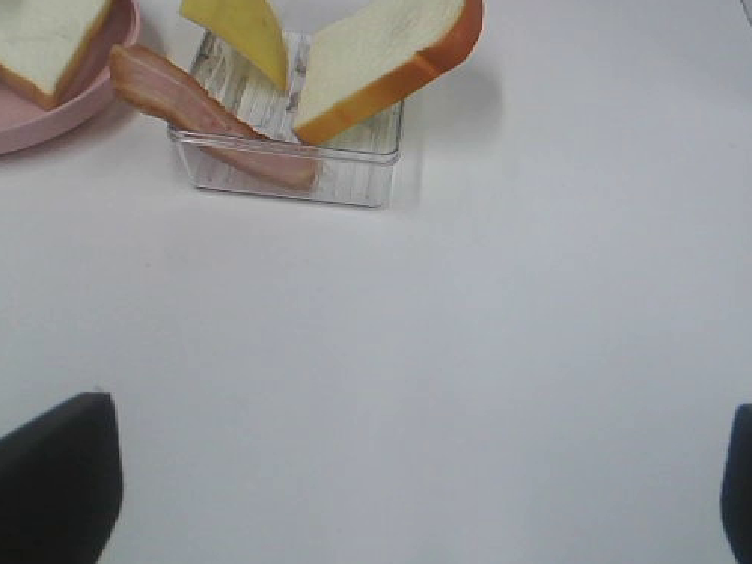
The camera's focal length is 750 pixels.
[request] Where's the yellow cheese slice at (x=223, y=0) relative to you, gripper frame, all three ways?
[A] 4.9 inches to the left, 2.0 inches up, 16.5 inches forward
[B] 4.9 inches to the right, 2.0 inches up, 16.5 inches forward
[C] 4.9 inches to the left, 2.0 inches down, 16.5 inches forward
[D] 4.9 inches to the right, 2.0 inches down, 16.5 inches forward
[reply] [A] 4.9 inches to the left, 2.0 inches up, 16.5 inches forward
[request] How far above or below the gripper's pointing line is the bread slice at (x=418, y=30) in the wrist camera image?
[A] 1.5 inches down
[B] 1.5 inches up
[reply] [B] 1.5 inches up
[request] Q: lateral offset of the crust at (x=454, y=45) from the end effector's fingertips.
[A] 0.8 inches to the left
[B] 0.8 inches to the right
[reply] [B] 0.8 inches to the right
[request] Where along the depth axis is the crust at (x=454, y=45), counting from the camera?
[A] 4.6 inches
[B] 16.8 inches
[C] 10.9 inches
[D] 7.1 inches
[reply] [B] 16.8 inches
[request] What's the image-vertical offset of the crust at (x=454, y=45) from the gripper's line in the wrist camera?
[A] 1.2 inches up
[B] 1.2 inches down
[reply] [A] 1.2 inches up
